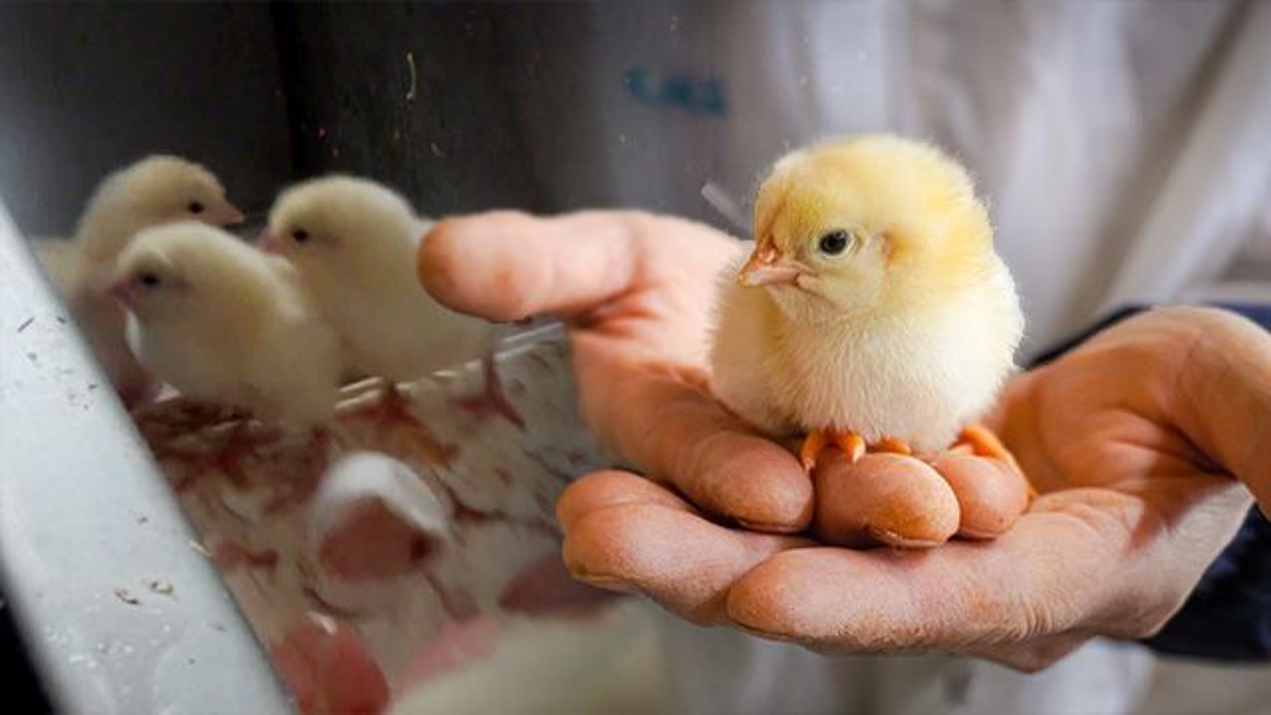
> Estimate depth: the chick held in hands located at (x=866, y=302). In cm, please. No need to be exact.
44
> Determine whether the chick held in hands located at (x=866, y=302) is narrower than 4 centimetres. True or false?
false
